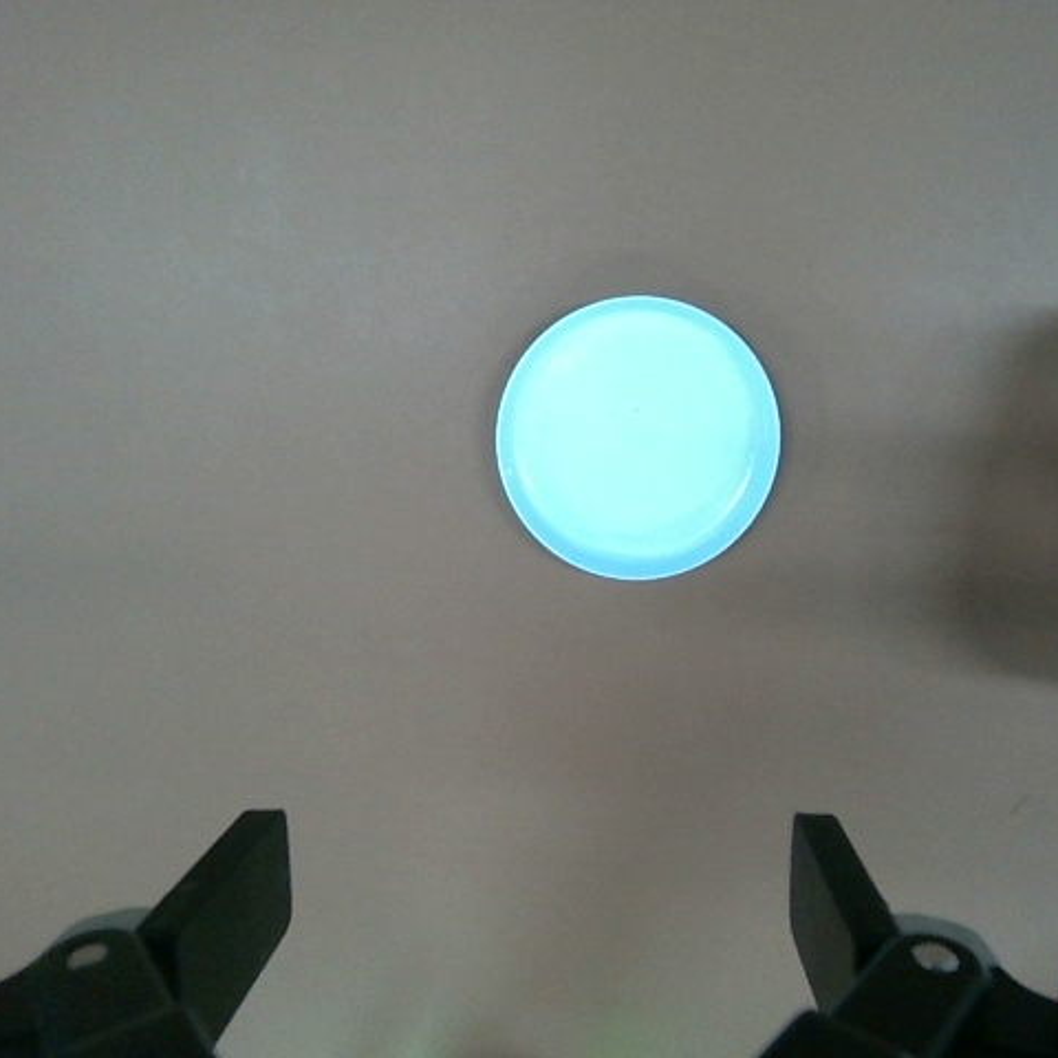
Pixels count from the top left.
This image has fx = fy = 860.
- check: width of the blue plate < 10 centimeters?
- nope
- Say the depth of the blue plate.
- About 56.7 centimeters.
